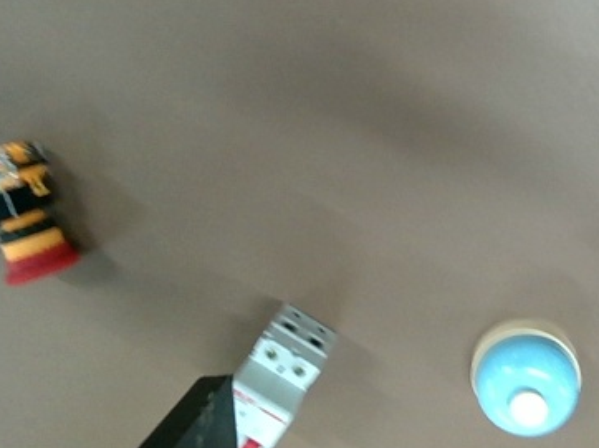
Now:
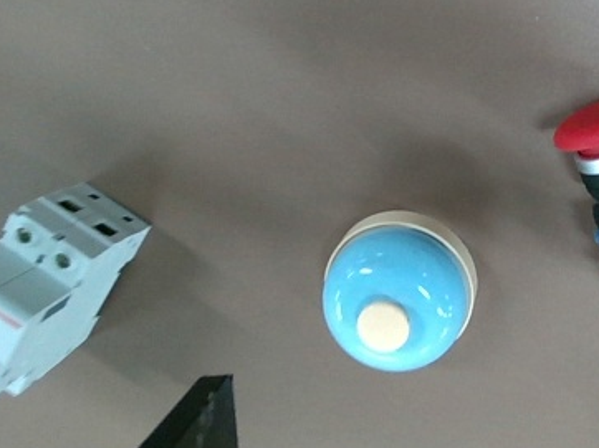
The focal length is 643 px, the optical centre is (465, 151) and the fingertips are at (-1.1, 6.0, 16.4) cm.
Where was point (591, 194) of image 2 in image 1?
out of view
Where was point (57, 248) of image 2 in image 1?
[294, 362]
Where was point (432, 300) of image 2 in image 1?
[561, 388]
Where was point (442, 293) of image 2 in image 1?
[564, 381]
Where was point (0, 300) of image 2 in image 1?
[268, 403]
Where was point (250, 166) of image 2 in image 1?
[414, 290]
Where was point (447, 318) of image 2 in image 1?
[570, 399]
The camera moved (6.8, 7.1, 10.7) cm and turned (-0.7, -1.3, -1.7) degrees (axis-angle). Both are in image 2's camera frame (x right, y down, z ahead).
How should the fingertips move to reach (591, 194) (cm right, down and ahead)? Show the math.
Match in image 1: out of view, so can't triangulate
Depth by eye ≈ 23.8 cm
Right of the camera = (x − centre x) × depth ÷ focal length = (591 − 465) × 23.8 ÷ 643 = 4.7 cm
Down from the camera = (y − centre y) × depth ÷ focal length = (194 − 151) × 23.8 ÷ 643 = 1.6 cm
From the fingertips = (right, down, depth) − fingertips = (4.7, 1.6, 23.8) − (-1.1, 6.0, 16.4) = (5.8, -4.4, 7.4) cm
Between the fingers? no
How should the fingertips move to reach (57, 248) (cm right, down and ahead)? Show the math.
Match in image 1: (294, 362)
Lens distortion: small
With the camera's turn undone = (294, 362) rotated by (0.7, 1.3, 1.7) degrees = (304, 347)
Disparity in x = 304 − 57 = 247 px
Pixels from centre = 304 − 465 = -161 px
Depth = (focal length × move right − pixels from centre × move ahead) ÷ disparity = (643 × 6.8 − (-161) × 10.7) ÷ 247 = (4372.4 − (-1722.7)) ÷ 247 = 6095.1 ÷ 247 = 24.7 cm
Right of the camera ≈ -15.9 cm
Down from the camera ≈ 3.8 cm
From the fingertips = (right, down, depth) − fingertips = (-15.9, 3.8, 24.7) − (-1.1, 6.0, 16.4) = (-14.8, -2.2, 8.3) cm
Between the fingers? no
